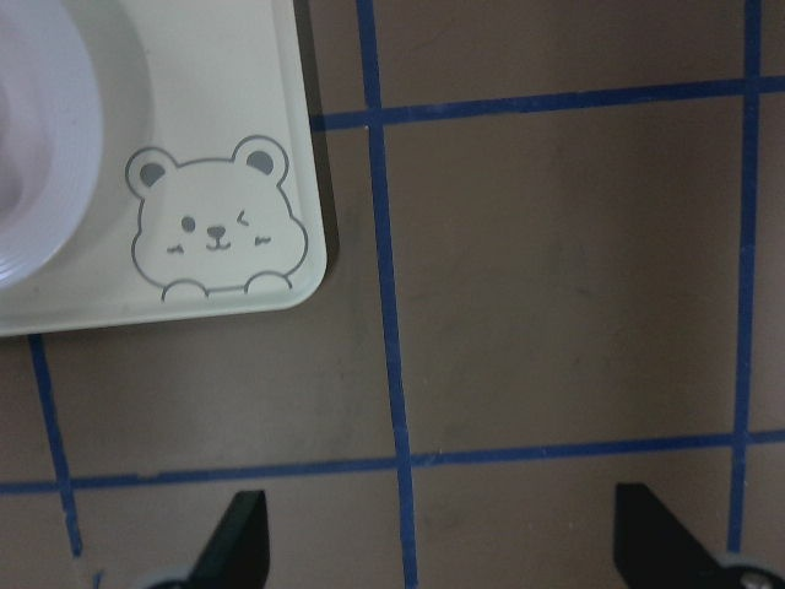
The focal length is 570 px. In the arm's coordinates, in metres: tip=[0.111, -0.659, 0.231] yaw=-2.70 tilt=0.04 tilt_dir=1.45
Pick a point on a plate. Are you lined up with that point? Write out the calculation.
Plate: pixel (43, 158)
Spot straight below the gripper: (421, 338)
Offset right in the picture ≈ -0.239 m
Offset up in the picture ≈ 0.123 m
Picture right, in the arm's axes = (cos(yaw), sin(yaw)) = (cos(-2.70), sin(-2.70)) = (-0.904, -0.427)
Picture up, in the arm's axes = (-sin(yaw), cos(yaw)) = (0.427, -0.904)
Move = offset right × picture right + offset up × picture up = -0.239 × (-0.904, -0.427) + 0.123 × (0.427, -0.904) = (0.269, -0.009) m
Target = tip + move = (0.111, -0.659) + (0.269, -0.009) = (0.380, -0.668) m
Distance to move = √(0.269² + (-0.009)²) = 0.269 m
Lined up (within 0.02 m)? 0.269 ≥ 0.02, so no
